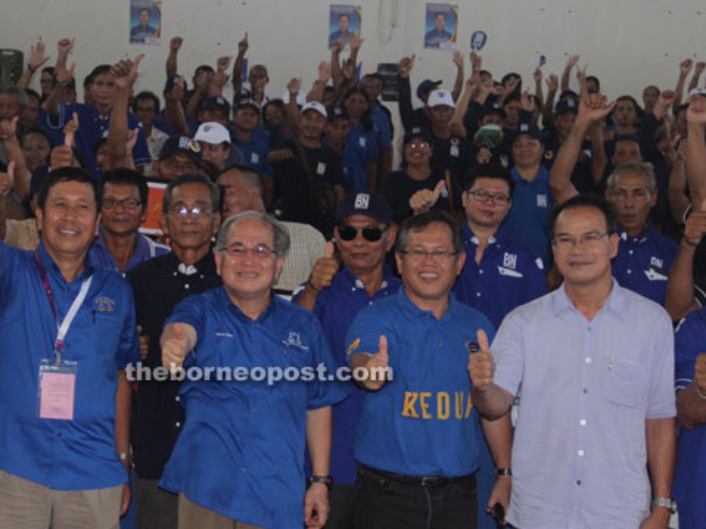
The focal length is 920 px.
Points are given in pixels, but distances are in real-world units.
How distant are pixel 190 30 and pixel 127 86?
22.6ft

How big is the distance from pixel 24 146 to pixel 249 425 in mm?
4252

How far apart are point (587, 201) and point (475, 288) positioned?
1.21 m

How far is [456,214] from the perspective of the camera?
20.6 ft

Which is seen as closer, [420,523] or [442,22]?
[420,523]

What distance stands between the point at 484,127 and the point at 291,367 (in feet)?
19.3

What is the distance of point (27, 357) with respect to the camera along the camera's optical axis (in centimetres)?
290

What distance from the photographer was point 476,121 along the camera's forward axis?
30.8 ft

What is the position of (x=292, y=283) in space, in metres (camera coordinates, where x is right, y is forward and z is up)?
(-0.30, 4.60, -0.10)

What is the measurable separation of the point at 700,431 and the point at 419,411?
0.93m

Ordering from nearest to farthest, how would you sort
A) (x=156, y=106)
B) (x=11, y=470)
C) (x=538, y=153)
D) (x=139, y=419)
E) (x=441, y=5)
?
(x=11, y=470) → (x=139, y=419) → (x=538, y=153) → (x=156, y=106) → (x=441, y=5)

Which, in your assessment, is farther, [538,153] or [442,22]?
[442,22]

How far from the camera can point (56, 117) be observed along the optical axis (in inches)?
319

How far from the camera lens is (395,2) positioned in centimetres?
1185

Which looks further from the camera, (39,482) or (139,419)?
(139,419)

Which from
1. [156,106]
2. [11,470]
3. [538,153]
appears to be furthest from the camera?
[156,106]

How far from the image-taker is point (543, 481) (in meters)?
2.97

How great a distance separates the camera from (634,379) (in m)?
2.97

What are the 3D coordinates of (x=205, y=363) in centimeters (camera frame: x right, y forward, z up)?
(-46, 287, -31)

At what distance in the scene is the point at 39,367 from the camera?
2894 mm

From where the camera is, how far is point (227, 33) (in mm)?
12002

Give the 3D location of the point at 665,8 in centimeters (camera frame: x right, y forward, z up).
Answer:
(404, 1215, 332)

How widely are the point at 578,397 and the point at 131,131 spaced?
422 centimetres
